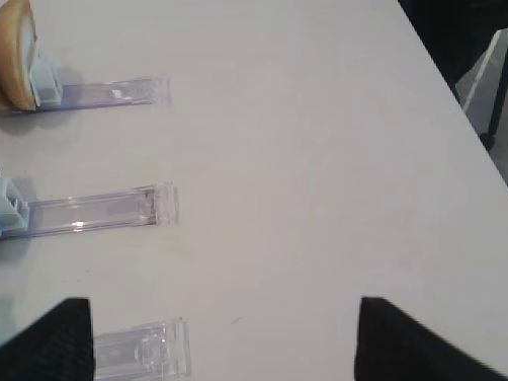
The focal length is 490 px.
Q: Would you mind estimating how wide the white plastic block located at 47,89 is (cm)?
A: ~2.5 centimeters
